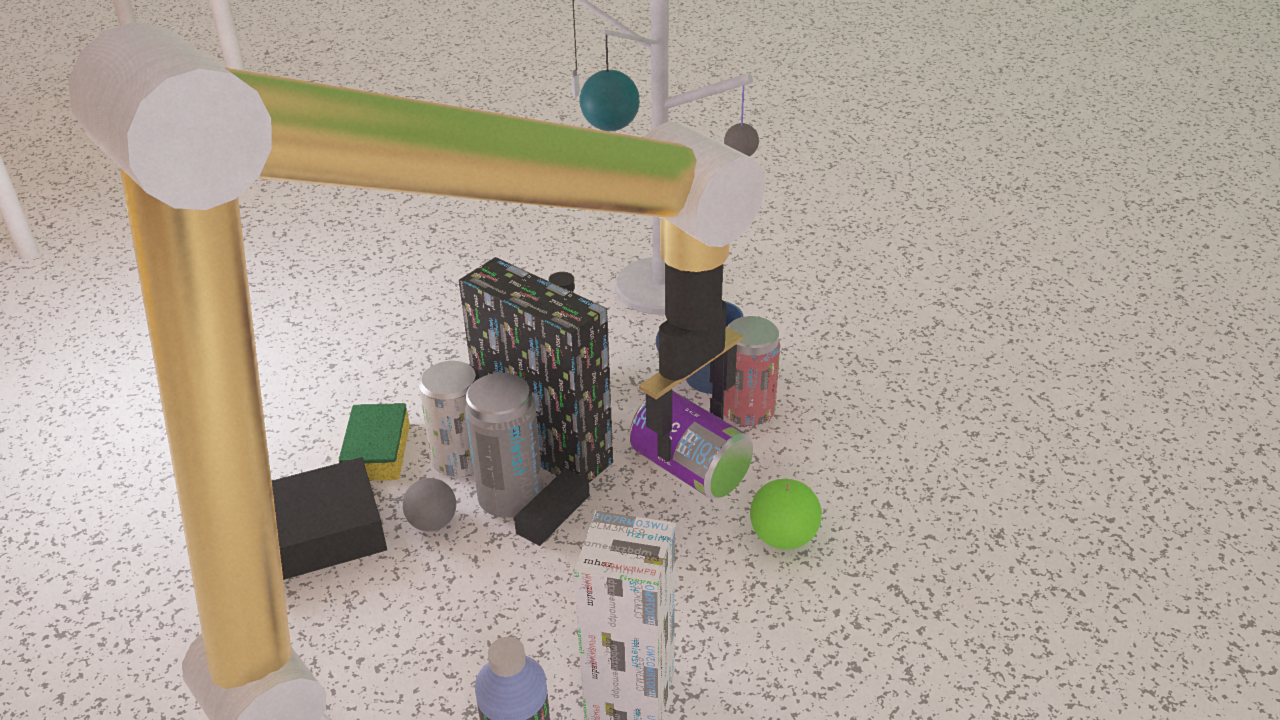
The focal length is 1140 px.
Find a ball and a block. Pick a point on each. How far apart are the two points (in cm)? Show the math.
Ball: at (609, 100), depth ≈ 123.0 cm
Block: at (551, 507), depth ≈ 121.7 cm
Gap across the image ≈ 44.0 cm
Depth gap = 123.0 − 121.7 = 1.3 cm
Straight-line distance = √(gap across the image² + depth gap²) = √(44.0² + 1.3²) = 44.0 cm
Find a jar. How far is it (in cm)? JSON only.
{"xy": [754, 372], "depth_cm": 129.6}
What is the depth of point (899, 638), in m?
1.11
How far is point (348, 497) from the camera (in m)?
1.21
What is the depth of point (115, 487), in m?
1.29
